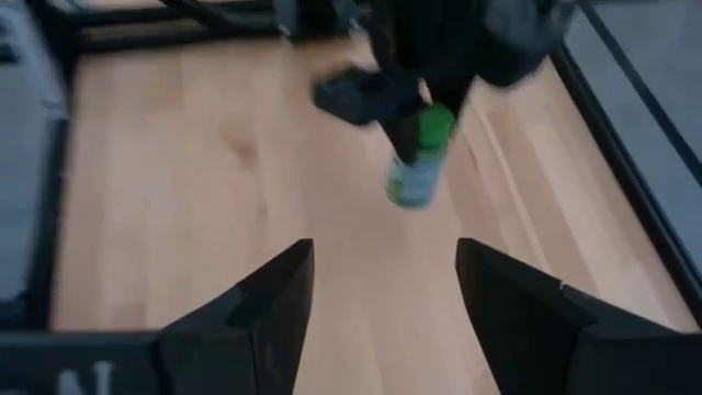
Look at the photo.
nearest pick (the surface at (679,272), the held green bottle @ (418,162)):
the held green bottle @ (418,162)
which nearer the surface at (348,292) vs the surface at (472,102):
the surface at (348,292)
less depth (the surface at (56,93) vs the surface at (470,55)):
the surface at (470,55)
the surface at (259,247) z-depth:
421 millimetres
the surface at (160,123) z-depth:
479 millimetres
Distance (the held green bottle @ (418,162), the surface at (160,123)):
363 millimetres
